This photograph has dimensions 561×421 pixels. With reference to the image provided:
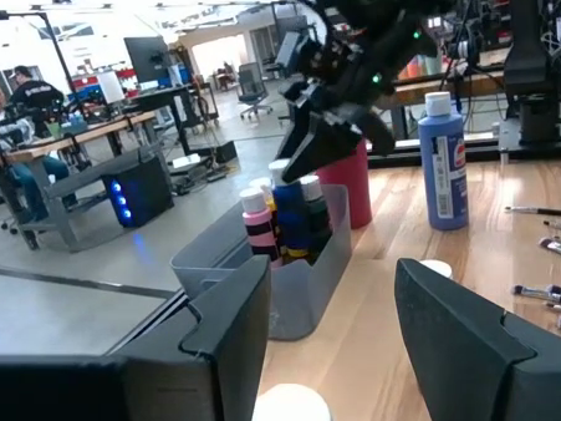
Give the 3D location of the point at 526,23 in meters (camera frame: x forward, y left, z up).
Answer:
(0.557, -0.353, 0.268)

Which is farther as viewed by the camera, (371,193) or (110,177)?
(110,177)

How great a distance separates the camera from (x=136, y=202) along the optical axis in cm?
349.7

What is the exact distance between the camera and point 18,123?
2950 millimetres

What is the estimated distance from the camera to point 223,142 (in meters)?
5.035

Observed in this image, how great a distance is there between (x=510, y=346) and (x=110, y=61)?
5398 millimetres

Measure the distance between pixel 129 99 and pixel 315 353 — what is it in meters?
3.620

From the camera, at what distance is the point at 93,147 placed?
3663mm

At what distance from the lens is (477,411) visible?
0.066m

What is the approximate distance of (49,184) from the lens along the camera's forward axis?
3.049m

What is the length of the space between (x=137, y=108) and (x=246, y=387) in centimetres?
388.0

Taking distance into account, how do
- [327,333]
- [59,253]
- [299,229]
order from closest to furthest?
[327,333], [299,229], [59,253]

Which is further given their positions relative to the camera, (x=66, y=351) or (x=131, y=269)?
(x=131, y=269)

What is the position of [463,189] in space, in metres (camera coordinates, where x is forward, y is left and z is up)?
(0.474, -0.220, 0.025)

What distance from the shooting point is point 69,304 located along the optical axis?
2443 mm

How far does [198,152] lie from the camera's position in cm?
491.6

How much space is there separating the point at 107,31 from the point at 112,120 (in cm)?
196.2

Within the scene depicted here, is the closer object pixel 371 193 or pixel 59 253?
pixel 371 193

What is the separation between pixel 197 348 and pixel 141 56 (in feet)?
14.012

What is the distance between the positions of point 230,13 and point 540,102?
5.239 metres

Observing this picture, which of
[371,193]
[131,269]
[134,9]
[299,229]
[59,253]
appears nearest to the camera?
[299,229]

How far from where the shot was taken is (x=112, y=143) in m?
3.571

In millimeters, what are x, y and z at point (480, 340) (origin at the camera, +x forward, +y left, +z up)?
(64, -33, -21)
